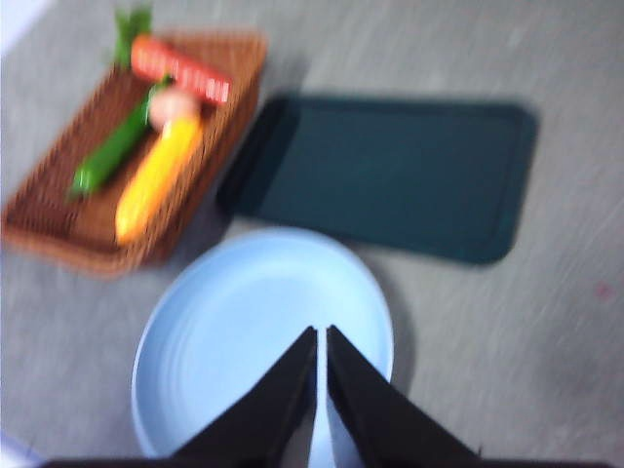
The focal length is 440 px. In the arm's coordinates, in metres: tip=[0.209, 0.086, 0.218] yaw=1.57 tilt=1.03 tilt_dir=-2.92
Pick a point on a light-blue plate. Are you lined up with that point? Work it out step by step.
Light-blue plate: at (239, 306)
Going straight down, the gripper lands at: (426, 452)
Gap right in the image ≈ -0.138 m
Gap up in the image ≈ 0.115 m
Image right, in the arm's axes = (cos(yaw), sin(yaw)) = (cos(1.57), sin(1.57)) = (0.001, 1.000)
Image up, in the arm's axes = (-sin(yaw), cos(yaw)) = (-1.000, 0.001)
Move = gap right * image right + gap up * image up = -0.138 * (0.001, 1.000) + 0.115 * (-1.000, 0.001) = (-0.115, -0.138) m
Goal = tip + move = (0.209, 0.086) + (-0.115, -0.138) = (0.094, -0.052) m
Distance to move = sqrt((-0.115)^2 + (-0.138)^2) = 0.180 m
Lined up (within 0.02 m)? 0.180 >= 0.02, so no
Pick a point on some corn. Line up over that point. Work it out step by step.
Corn: at (157, 175)
Going straight down, the gripper lands at: (426, 452)
Gap right in the image ≈ -0.209 m
Gap up in the image ≈ 0.236 m
Image right, in the arm's axes = (cos(yaw), sin(yaw)) = (cos(1.57), sin(1.57)) = (0.001, 1.000)
Image up, in the arm's axes = (-sin(yaw), cos(yaw)) = (-1.000, 0.001)
Move = gap right * image right + gap up * image up = -0.209 * (0.001, 1.000) + 0.236 * (-1.000, 0.001) = (-0.236, -0.209) m
Goal = tip + move = (0.209, 0.086) + (-0.236, -0.209) = (-0.027, -0.123) m
Distance to move = sqrt((-0.236)^2 + (-0.209)^2) = 0.315 m
Lined up to begin with (within 0.02 m)? 0.315 >= 0.02, so no
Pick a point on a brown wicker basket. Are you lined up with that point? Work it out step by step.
Brown wicker basket: at (72, 233)
Going straight down, the gripper lands at: (426, 452)
Gap right in the image ≈ -0.329 m
Gap up in the image ≈ 0.216 m
Image right, in the arm's axes = (cos(yaw), sin(yaw)) = (cos(1.57), sin(1.57)) = (0.001, 1.000)
Image up, in the arm's axes = (-sin(yaw), cos(yaw)) = (-1.000, 0.001)
Move = gap right * image right + gap up * image up = -0.329 * (0.001, 1.000) + 0.216 * (-1.000, 0.001) = (-0.216, -0.329) m
Goal = tip + move = (0.209, 0.086) + (-0.216, -0.329) = (-0.007, -0.243) m
Distance to move = sqrt((-0.216)^2 + (-0.329)^2) = 0.394 m
Lined up (within 0.02 m)? 0.394 >= 0.02, so no
